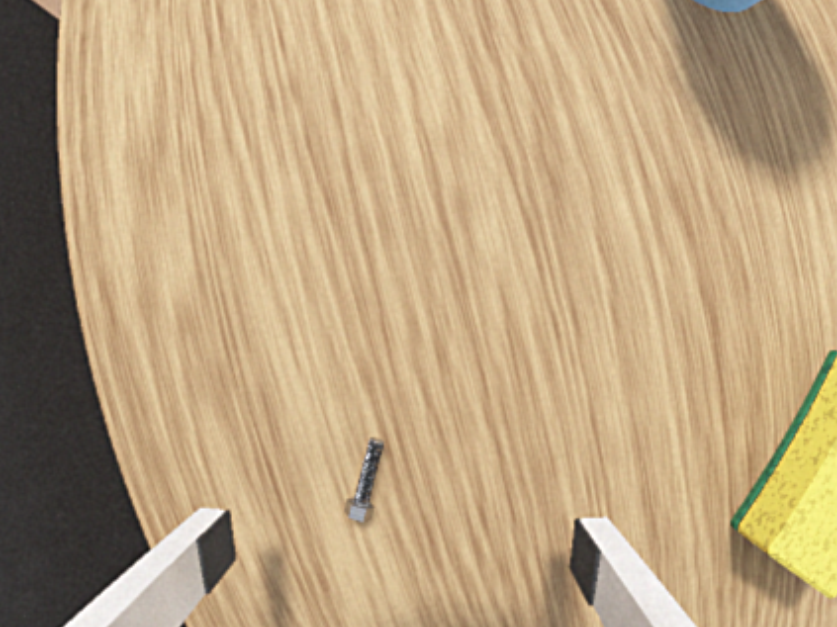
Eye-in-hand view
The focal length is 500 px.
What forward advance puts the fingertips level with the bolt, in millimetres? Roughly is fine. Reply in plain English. Looks like 38 millimetres.
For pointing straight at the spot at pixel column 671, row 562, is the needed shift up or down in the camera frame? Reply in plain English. Down from the camera's view.
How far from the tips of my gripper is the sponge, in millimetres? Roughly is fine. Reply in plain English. Roughly 169 millimetres.
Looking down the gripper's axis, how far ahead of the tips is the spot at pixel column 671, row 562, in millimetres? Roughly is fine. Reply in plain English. 46 millimetres in the pointing direction.
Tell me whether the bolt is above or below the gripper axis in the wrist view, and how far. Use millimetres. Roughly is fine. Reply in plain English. 6 millimetres up in the wrist view.
